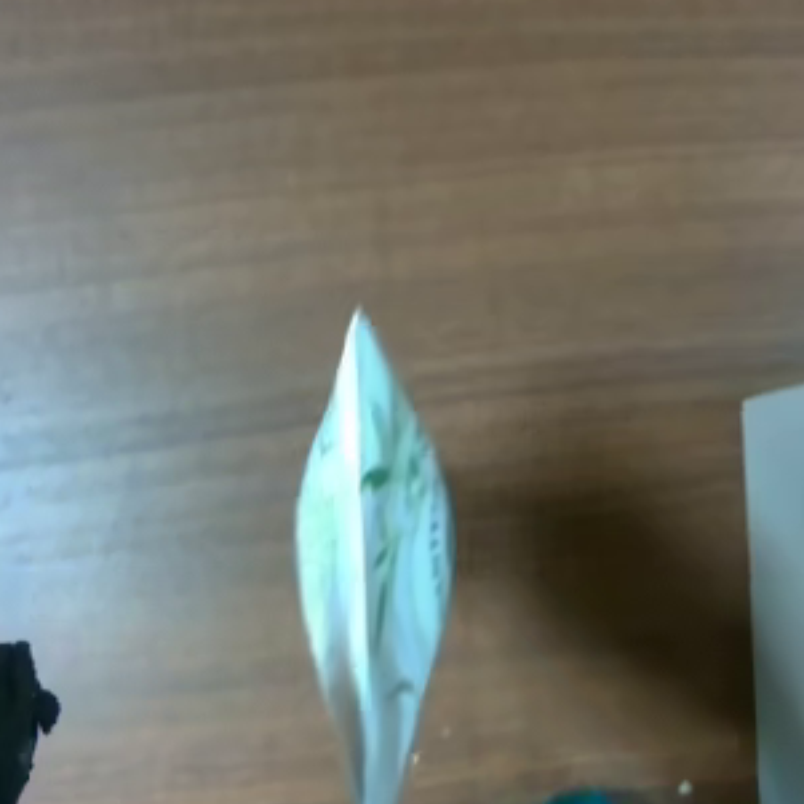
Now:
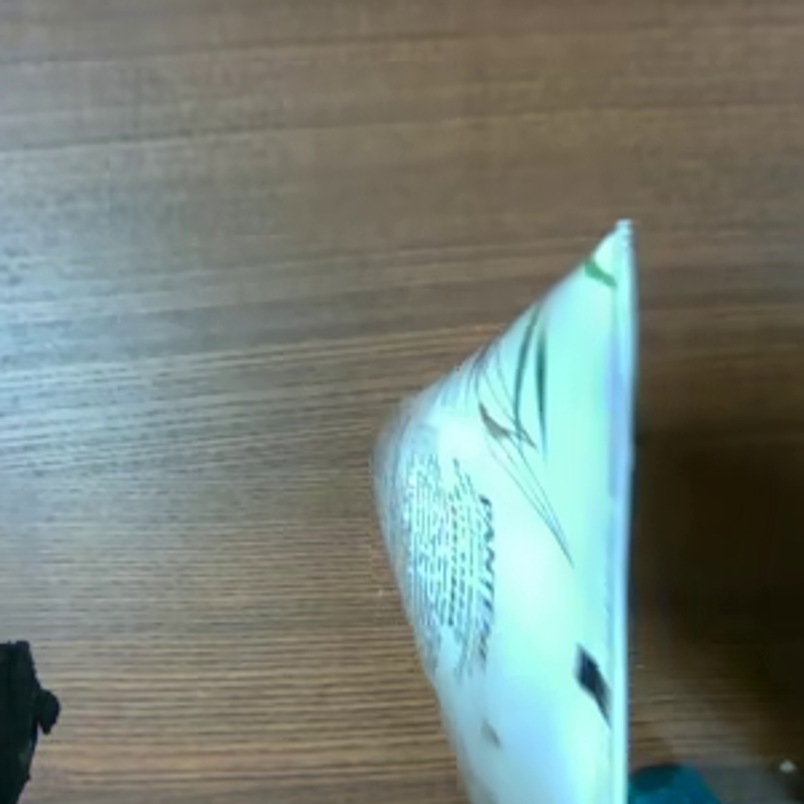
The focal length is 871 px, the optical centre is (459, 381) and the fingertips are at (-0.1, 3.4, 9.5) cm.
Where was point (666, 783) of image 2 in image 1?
out of view
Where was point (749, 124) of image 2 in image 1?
[607, 243]
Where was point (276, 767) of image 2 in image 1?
out of view
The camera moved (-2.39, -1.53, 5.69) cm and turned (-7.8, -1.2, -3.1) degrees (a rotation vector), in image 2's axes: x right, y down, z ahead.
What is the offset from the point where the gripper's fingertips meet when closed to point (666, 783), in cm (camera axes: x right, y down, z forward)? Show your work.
Same point in image 1: out of view, so can't triangulate
Depth ≈ 27.8 cm
Right of the camera ≈ 6.7 cm
Down from the camera ≈ 13.0 cm
From the fingertips = (right, down, depth) − fingertips = (6.7, 13.0, 27.8) − (-0.1, 3.4, 9.5) = (6.8, 9.6, 18.3) cm
Would closing now pinch that exact spot? no
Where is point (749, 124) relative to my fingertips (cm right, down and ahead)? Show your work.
Same point in image 1: (607, 243)
Lens distortion: small
Without the rotation = (607, 243) rotated by (7.8, 1.2, 3.1) degrees = (642, 126)
Disparity in x = 642 − 749 = -107 px
Pixels from centre = 642 − 459 = 183 px
Depth = (focal length × move right − pixels from centre × move ahead) / disparity = (871 × (-2.39) − 183 × 5.69) / (-107) = (-2081.69 − 1041.27) / (-107) = -3122.96 / (-107) = 29.2 cm
Right of the camera = (x − centre x) × depth / focal length = (749 − 459) × 29.2 / 871 = 9.7 cm
Down from the camera = (y − centre y) × depth / focal length = (124 − 381) × 29.2 / 871 = -8.6 cm
From the fingertips = (right, down, depth) − fingertips = (9.7, -8.6, 29.2) − (-0.1, 3.4, 9.5) = (9.8, -12.0, 19.7) cm
Would closing now pinch that exact spot? no
